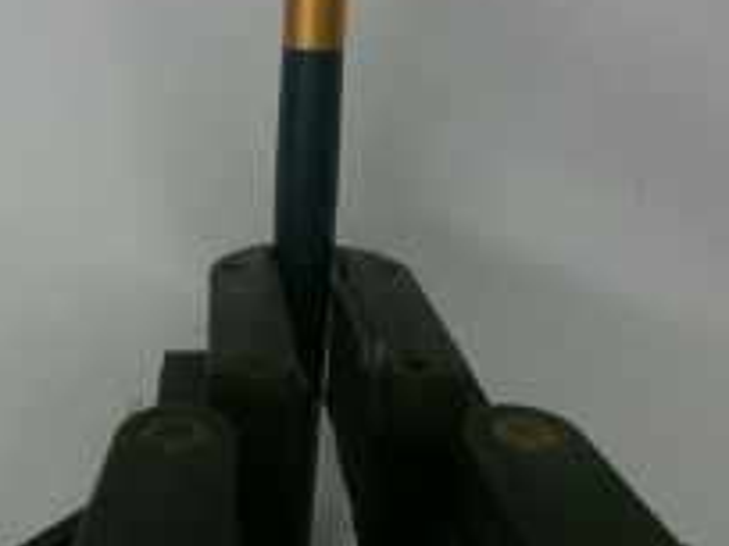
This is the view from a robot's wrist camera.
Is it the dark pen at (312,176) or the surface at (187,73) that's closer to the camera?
dark pen at (312,176)

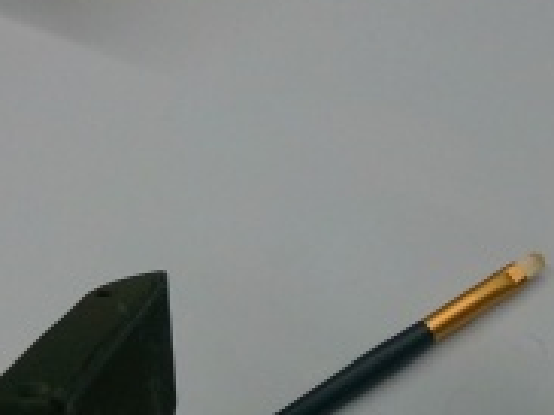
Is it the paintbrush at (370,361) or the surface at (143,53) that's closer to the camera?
paintbrush at (370,361)

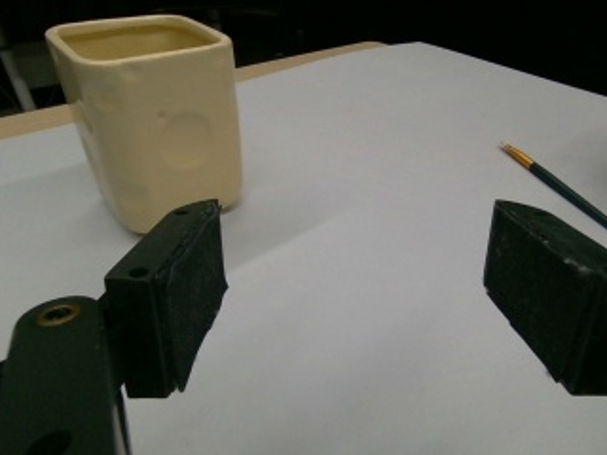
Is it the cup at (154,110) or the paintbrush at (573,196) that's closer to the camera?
cup

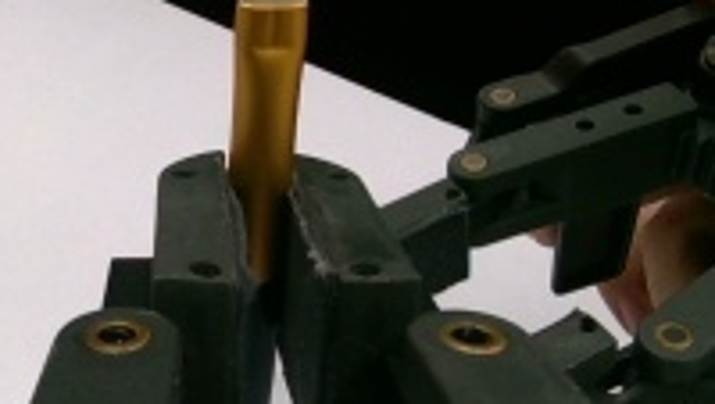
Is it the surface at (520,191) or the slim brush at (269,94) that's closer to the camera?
slim brush at (269,94)

